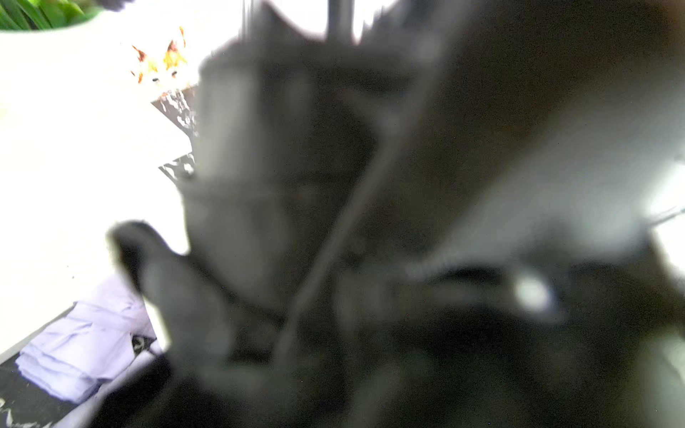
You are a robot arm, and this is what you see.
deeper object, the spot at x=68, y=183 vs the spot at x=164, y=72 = the spot at x=164, y=72
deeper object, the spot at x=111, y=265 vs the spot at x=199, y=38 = the spot at x=199, y=38
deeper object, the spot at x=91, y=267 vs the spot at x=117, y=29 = the spot at x=117, y=29
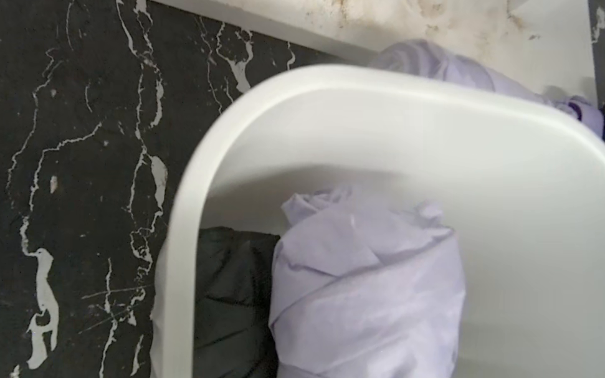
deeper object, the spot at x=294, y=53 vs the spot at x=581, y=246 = the spot at x=294, y=53
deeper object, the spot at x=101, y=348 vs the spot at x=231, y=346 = the spot at x=101, y=348
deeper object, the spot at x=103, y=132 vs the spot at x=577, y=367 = the spot at x=103, y=132
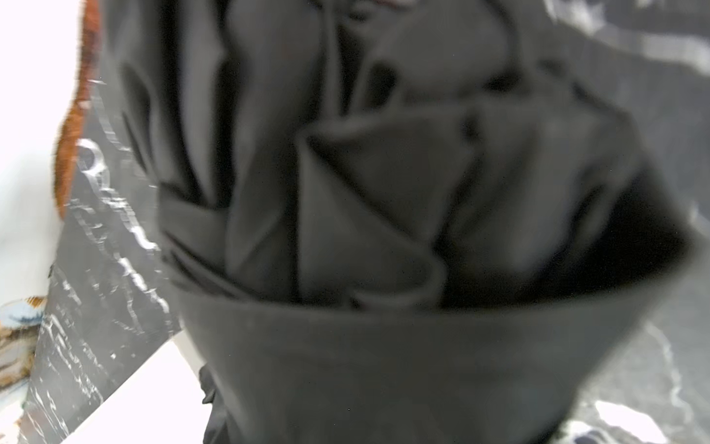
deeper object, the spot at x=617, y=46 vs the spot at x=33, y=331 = the spot at x=33, y=331
